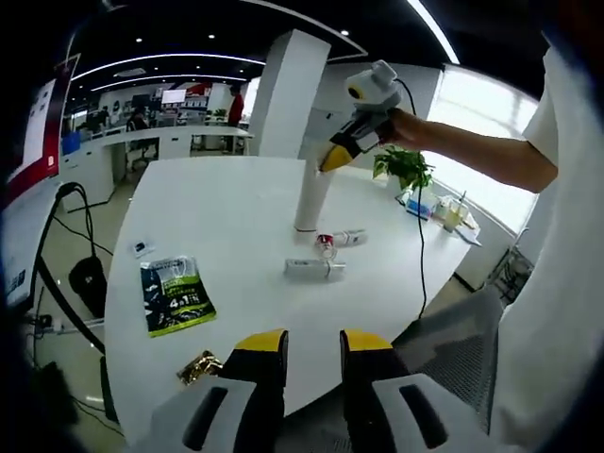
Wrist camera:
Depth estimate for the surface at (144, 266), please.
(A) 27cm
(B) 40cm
A
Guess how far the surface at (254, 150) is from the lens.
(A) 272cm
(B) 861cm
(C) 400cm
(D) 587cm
A
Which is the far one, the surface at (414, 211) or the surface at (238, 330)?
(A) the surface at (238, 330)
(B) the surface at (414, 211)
B
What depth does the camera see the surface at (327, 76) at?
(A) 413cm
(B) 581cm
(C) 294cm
C
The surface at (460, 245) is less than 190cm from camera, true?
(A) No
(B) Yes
B
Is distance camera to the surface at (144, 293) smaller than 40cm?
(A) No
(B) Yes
B
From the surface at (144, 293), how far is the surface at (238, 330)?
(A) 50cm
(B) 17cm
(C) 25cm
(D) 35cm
B
